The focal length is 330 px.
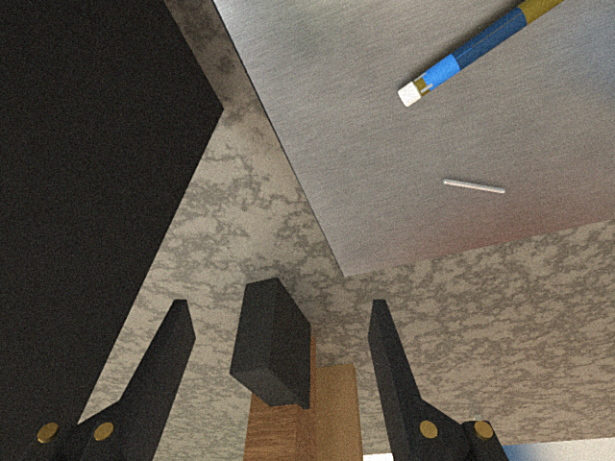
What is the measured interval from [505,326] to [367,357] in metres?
0.82

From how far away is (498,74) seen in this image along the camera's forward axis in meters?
0.23

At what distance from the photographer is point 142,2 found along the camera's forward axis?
0.73 metres

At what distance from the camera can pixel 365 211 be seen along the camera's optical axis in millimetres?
311

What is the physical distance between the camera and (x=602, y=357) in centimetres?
207.6

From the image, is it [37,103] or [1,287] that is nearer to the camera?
[1,287]

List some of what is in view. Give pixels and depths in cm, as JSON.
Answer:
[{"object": "marker", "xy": [476, 48], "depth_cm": 20.3}]

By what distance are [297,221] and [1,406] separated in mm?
1054

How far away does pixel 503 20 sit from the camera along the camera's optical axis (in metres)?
0.20

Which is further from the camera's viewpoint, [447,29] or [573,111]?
[573,111]

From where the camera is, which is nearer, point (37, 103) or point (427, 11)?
point (427, 11)

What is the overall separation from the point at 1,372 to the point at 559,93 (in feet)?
1.79

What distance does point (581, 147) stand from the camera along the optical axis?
0.859ft

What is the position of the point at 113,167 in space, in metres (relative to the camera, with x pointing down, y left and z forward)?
(-0.101, 0.312, 0.534)

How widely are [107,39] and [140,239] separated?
368 millimetres

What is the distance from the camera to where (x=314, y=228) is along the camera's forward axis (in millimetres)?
1347

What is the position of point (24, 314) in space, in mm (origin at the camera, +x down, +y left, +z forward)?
(92, 309, 361)

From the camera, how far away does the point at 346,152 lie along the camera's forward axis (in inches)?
10.55
